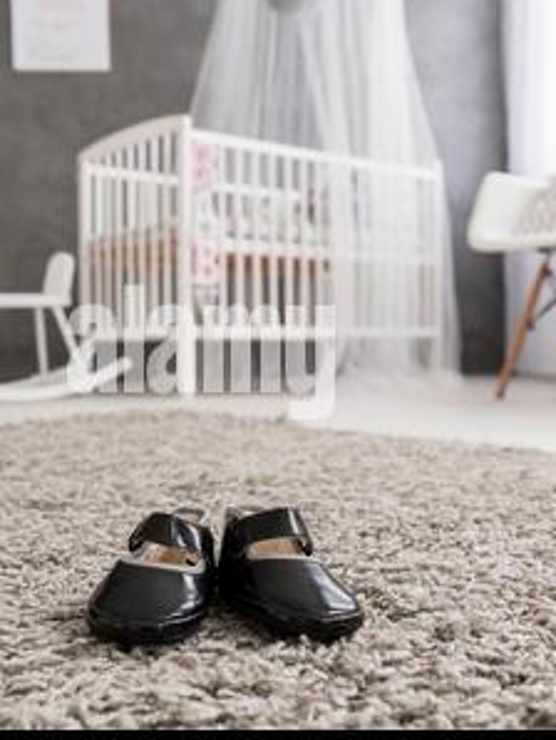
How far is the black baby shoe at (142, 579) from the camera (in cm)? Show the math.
Edges: (154, 511), (153, 645)
Real span across the view ≈ 7.9 cm
Apparent span = sqrt((154 - 153)^2 + (645 - 511)^2) = 134 px
Focal length ≈ 870 px
Distance from the camera = focal length * real span / apparent span = 870 * 7.9 / 134 = 51.3 cm
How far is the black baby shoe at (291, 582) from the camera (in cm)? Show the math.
Edges: (237, 509), (325, 641)
Real span across the view ≈ 9.9 cm
Apparent span = sqrt((325 - 237)^2 + (641 - 509)^2) = 159 px
Distance from the camera = focal length * real span / apparent span = 870 * 9.9 / 159 = 54.2 cm
